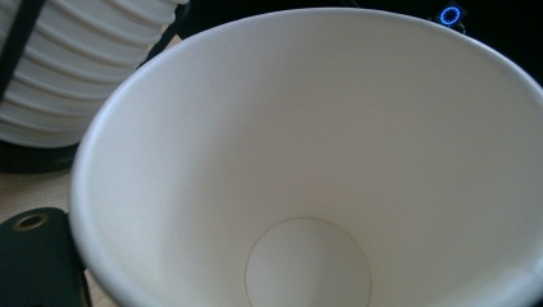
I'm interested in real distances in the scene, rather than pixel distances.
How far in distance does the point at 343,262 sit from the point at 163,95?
0.347ft

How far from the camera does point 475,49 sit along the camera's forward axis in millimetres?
76

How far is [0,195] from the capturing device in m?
0.146

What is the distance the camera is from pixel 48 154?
0.547ft

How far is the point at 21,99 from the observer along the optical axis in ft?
0.454

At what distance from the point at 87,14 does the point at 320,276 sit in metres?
0.158

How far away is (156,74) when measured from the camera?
85 mm

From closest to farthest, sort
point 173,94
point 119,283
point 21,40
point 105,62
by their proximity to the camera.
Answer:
point 119,283 < point 173,94 < point 21,40 < point 105,62

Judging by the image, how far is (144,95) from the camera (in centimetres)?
8.4

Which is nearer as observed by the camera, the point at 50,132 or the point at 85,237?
the point at 85,237

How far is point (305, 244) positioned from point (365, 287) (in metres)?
0.032

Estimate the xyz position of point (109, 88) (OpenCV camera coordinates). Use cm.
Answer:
(-9.7, -3.9, 16.6)

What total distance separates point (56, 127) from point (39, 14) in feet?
0.222

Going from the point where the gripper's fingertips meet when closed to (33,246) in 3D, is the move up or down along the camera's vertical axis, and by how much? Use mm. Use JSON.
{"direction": "down", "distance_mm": 18}

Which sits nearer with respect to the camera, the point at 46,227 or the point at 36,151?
the point at 46,227

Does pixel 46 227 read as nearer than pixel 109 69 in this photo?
Yes

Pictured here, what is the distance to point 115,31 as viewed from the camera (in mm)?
135

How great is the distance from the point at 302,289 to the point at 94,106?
15.8 centimetres

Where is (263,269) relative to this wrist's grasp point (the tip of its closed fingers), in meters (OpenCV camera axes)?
(-0.014, 0.052, 0.017)

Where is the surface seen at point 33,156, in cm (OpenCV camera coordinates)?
(-13.8, 0.2, 16.0)

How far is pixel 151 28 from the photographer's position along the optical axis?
0.150 meters

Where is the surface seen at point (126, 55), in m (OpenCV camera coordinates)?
(-0.080, -0.054, 0.152)

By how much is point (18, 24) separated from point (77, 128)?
7.2 cm

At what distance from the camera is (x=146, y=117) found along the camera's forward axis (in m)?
0.085

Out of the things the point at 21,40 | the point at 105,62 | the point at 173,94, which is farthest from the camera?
the point at 105,62

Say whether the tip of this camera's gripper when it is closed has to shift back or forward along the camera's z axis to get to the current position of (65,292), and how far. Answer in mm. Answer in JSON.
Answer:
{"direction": "back", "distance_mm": 61}

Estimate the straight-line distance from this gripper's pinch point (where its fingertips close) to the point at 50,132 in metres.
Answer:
0.146
